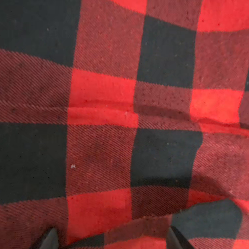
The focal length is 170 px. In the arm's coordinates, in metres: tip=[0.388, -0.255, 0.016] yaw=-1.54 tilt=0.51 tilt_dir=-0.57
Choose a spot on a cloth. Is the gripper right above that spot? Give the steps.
Cloth: pixel (105, 121)
Spot straight below the gripper: (109, 238)
Gap right in the picture ≈ -0.002 m
Gap up in the picture ≈ 0.060 m
Picture right, in the arm's axes = (cos(yaw), sin(yaw)) = (cos(-1.54), sin(-1.54)) = (0.031, -1.000)
Picture up, in the arm's axes = (-sin(yaw), cos(yaw)) = (1.000, 0.031)
Move = gap right · picture right + gap up · picture up = -0.002 · (0.031, -1.000) + 0.060 · (1.000, 0.031) = (0.060, 0.004) m
Target = tip + move = (0.388, -0.255) + (0.060, 0.004) = (0.448, -0.251) m
Length of the move = √(0.060² + 0.004²) = 0.060 m
Lined up (within 0.02 m)? 0.060 ≥ 0.02, so no
